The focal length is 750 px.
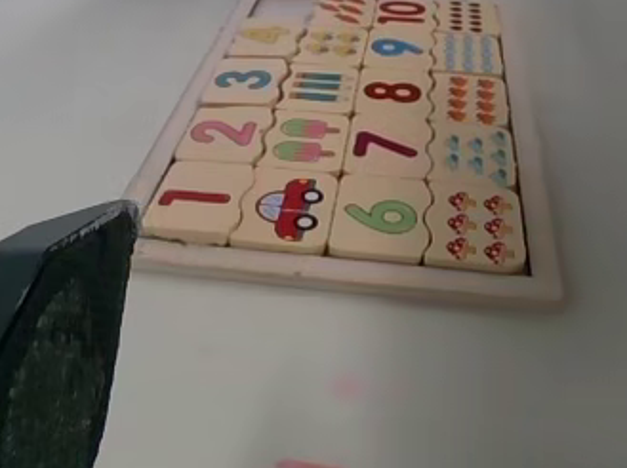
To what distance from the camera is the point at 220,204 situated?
22.3cm

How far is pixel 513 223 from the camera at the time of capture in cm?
22.0

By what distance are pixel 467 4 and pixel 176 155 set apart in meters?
0.170

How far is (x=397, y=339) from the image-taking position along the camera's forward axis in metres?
0.194

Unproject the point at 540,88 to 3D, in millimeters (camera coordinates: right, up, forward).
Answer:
(90, 58, 291)

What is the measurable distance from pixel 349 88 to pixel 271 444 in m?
0.149

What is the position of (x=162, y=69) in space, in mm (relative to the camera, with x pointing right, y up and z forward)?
(-62, 67, 301)

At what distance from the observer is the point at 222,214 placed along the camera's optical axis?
219mm

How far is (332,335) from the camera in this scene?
19.5 cm

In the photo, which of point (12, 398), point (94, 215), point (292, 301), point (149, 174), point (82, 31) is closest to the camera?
point (12, 398)

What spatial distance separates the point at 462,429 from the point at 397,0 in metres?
0.226

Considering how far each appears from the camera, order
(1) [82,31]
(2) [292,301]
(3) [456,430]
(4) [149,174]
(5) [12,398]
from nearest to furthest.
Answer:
(5) [12,398] < (3) [456,430] < (2) [292,301] < (4) [149,174] < (1) [82,31]

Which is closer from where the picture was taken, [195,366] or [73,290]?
[73,290]

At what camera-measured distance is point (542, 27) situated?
333mm

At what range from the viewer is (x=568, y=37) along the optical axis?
1.071ft

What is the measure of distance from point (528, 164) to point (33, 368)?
0.206 metres

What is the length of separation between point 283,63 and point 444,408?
161 mm

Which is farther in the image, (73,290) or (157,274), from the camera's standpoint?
(157,274)

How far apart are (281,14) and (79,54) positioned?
9.3cm

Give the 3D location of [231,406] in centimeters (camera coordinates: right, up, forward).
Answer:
(-1.9, -4.0, 17.9)

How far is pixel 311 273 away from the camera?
20.6 cm

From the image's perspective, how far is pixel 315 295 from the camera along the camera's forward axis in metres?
0.205

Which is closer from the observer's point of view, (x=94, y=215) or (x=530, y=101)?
(x=94, y=215)
